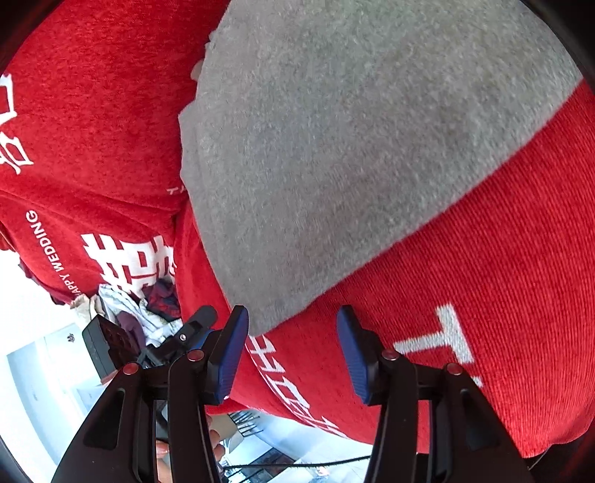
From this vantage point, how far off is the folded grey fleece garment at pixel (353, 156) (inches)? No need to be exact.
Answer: 3in
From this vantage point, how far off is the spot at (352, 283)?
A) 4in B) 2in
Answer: A)
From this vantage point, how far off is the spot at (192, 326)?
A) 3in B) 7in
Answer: B)
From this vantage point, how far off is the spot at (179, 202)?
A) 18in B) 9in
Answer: A)
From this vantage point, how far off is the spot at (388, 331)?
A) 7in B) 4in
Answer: B)
